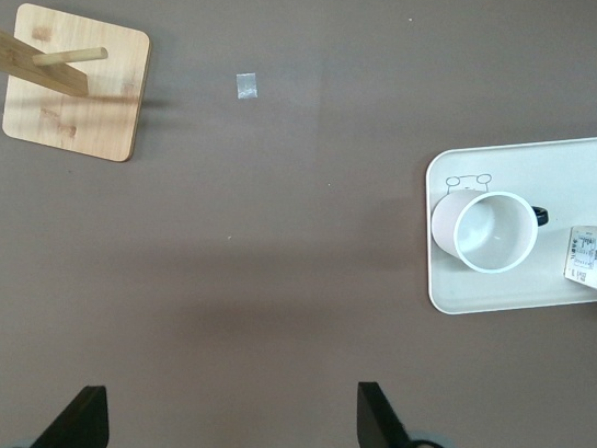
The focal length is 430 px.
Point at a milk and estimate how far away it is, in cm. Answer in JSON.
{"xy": [589, 259], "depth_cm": 55.1}
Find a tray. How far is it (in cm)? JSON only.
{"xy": [504, 295], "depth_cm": 57.7}
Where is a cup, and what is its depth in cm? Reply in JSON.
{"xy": [484, 232], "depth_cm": 56.4}
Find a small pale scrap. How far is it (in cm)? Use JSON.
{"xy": [248, 85], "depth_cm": 52.9}
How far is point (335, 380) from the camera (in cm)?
59.4
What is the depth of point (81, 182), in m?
0.547
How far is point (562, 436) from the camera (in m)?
0.613
